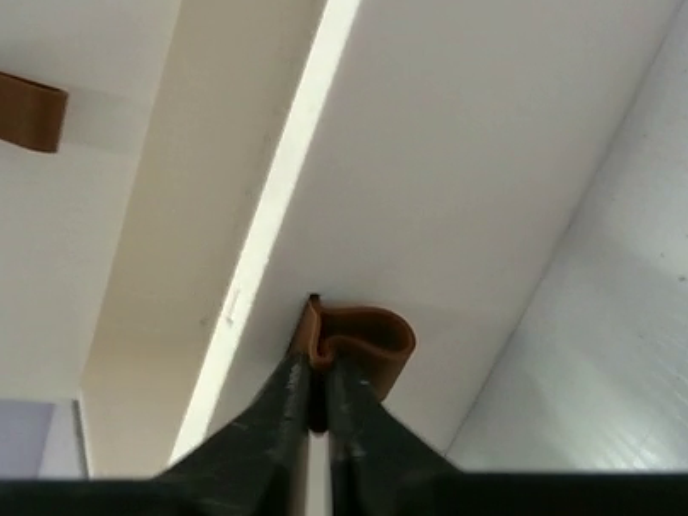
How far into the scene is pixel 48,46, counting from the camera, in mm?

224 millimeters

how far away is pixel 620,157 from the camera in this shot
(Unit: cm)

16.0 centimeters

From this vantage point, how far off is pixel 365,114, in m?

0.135 meters

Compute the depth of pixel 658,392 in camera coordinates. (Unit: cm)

14.2 centimeters

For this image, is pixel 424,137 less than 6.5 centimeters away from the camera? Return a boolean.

false

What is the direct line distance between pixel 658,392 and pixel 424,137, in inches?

2.9 inches

